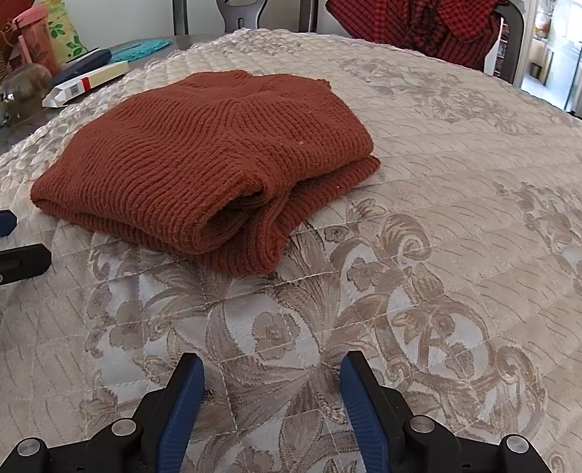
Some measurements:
1. Is it the case that the surface at column 136, row 460 is closer to the camera than the surface at column 287, row 355? (yes/no)
Yes
2. Of the two, the surface at column 263, row 373 and the surface at column 368, row 44, which one is farther back?
The surface at column 368, row 44
3. Let me know the depth of the surface at column 287, row 389. [centimeters]
11cm
4. what is distance between the surface at column 390, row 70 and the surface at column 263, row 373
[centimeters]
40cm
5. What's the camera depth reading for the surface at column 89, row 217 in centimeters?
16cm
6. How far into the scene is the surface at column 390, row 70, counting from the camera in centimeters?
38cm
7. Could you tell me how far apart the surface at column 287, row 389 and the surface at column 136, row 460 really are in centimeters?
6cm
